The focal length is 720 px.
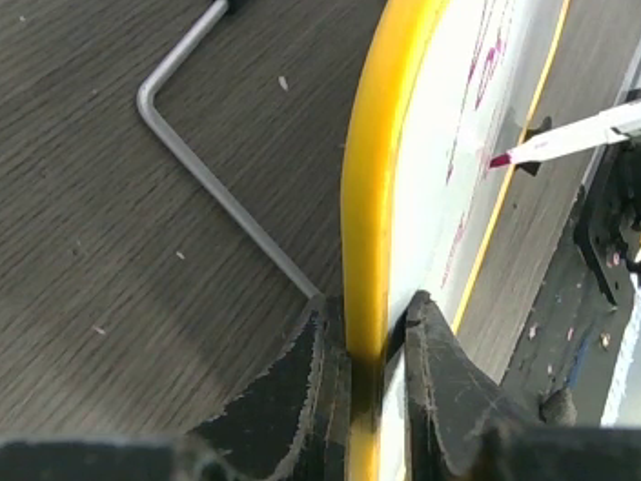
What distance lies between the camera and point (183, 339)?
0.221 meters

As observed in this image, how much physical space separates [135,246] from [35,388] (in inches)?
1.87

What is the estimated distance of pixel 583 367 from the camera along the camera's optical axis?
1.422 ft

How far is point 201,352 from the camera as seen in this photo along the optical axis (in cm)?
22.5

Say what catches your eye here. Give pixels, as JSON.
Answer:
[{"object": "bent wire stand", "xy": [181, 51]}]

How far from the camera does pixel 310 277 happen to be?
264 mm

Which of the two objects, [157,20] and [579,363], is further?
[579,363]

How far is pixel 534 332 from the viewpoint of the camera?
1.290ft

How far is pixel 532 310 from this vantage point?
39.5cm

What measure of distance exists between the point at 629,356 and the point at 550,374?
12.7 cm

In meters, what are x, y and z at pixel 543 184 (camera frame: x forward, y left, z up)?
(0.423, -0.135, 0.034)

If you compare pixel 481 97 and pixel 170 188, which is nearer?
pixel 481 97

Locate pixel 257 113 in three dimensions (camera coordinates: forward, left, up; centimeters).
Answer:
(25.4, 2.2, 4.5)

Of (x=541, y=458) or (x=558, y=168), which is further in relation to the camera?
(x=558, y=168)

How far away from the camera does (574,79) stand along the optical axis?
0.480 metres

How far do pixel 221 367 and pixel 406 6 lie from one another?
16.6 cm

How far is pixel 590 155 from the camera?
0.487 metres

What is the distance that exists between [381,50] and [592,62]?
48.2 cm
